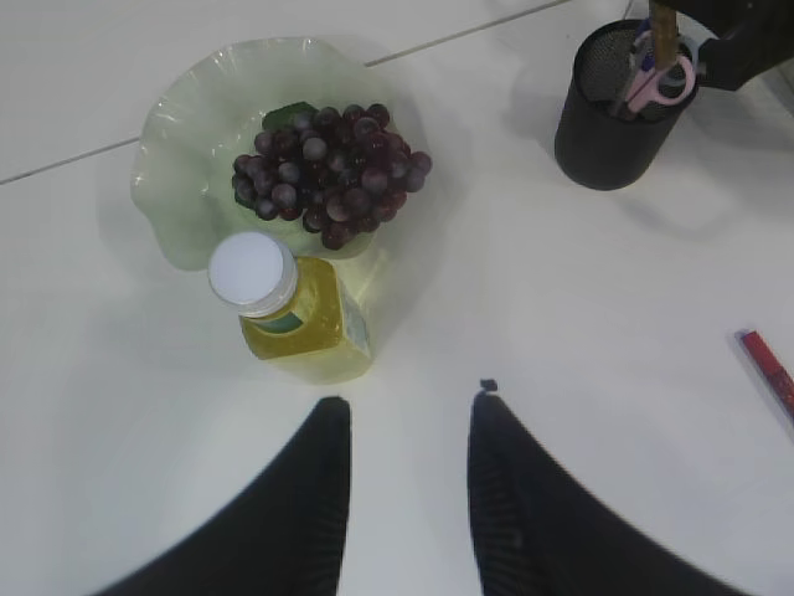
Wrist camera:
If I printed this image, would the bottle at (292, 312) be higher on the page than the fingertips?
yes
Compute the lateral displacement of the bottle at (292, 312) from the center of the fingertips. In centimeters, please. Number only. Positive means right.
-6.0
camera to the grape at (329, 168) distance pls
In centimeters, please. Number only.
46.2
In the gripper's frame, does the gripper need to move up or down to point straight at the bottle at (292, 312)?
down
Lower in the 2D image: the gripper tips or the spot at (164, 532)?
the spot at (164, 532)
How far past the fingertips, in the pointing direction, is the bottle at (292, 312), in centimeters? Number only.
19.6
